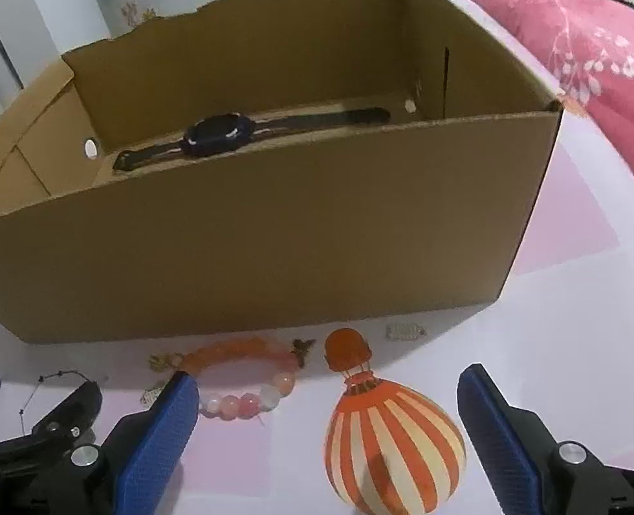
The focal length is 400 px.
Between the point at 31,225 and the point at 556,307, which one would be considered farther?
the point at 556,307

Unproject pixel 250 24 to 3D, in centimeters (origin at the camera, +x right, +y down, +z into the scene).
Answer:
(-5.1, -17.7, 26.2)

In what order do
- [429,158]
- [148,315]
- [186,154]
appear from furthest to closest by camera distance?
[186,154] > [148,315] > [429,158]

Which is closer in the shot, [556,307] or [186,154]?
[556,307]

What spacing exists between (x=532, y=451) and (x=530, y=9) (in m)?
0.497

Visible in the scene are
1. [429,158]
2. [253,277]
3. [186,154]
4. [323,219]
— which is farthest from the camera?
[186,154]

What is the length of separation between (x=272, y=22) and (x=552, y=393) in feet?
0.980

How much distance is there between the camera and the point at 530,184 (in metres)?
0.117

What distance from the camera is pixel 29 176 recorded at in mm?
231

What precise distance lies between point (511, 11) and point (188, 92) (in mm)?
397

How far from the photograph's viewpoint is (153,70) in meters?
0.282

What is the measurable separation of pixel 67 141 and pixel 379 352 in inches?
11.62

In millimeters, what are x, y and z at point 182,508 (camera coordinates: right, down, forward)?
(-61, 111, 145)

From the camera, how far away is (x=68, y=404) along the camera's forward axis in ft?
0.528

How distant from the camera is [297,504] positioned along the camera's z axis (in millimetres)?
141

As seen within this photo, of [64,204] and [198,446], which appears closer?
[64,204]

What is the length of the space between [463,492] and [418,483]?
19 millimetres

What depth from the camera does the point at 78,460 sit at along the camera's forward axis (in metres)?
0.066

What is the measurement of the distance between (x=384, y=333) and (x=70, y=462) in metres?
0.145

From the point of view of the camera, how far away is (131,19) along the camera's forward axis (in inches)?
60.01

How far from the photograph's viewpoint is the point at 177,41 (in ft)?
0.874

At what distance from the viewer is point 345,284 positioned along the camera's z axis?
0.531 feet

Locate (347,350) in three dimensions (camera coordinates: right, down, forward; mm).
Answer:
(14, 43, 181)
